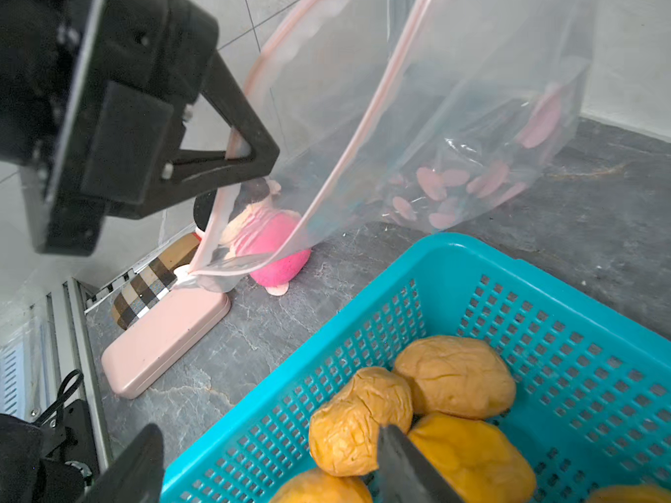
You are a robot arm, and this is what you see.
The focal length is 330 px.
(1) I need to know which is nearer the camera, the spot at pixel x=201, y=354 or the basket at x=459, y=270.
Solution: The basket at x=459, y=270.
(2) What's the camera depth reading for the spot at pixel x=451, y=328?
Solution: 331 mm.
(3) Quick one: depth of the spot at pixel x=529, y=242?
Solution: 408 mm.
(4) Which would the camera see as farther away: the spot at pixel x=169, y=61 or the spot at pixel x=143, y=420?
Solution: The spot at pixel x=143, y=420.
(5) Work out how far the spot at pixel x=32, y=339 is from the camera's viewpoint.
Solution: 422 mm.
(6) Depth reading at the spot at pixel x=246, y=177?
Solution: 155 mm.
